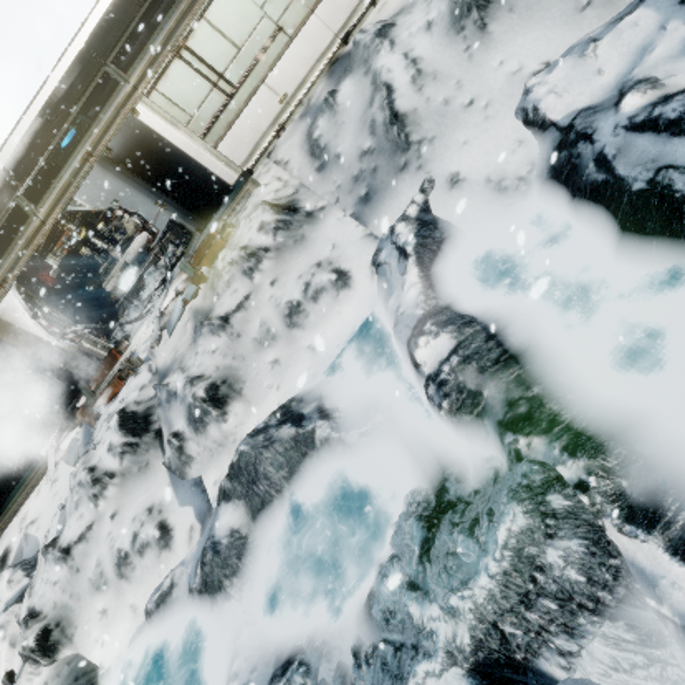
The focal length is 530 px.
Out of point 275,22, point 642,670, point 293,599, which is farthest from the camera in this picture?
point 275,22

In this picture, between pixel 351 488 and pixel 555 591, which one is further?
pixel 351 488

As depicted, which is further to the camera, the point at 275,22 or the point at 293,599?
the point at 275,22

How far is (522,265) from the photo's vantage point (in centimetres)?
638

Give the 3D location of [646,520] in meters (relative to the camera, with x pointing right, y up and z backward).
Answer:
(2.12, -1.22, -4.09)

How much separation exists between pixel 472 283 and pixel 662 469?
3107 mm

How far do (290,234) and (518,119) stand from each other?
4.14 meters

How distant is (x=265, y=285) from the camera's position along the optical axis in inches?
358

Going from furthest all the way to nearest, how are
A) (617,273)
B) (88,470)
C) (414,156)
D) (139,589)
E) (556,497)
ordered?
1. (88,470)
2. (139,589)
3. (414,156)
4. (617,273)
5. (556,497)

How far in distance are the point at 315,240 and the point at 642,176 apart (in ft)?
17.1

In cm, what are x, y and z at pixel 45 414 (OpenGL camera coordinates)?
(-728, -172, -1274)

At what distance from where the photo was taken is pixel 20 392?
12.3 m

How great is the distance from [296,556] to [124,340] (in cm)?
710

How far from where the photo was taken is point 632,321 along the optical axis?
516 centimetres

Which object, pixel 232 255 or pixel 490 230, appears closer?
pixel 490 230

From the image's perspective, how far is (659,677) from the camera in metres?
3.83

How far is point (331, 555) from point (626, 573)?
3421 mm

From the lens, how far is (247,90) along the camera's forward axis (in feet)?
35.8

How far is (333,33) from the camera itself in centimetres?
1101

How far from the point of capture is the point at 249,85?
10874 millimetres

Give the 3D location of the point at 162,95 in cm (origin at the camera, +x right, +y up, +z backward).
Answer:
(-379, 521, -1035)

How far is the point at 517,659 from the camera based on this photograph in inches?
166

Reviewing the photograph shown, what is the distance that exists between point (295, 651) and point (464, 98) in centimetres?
748
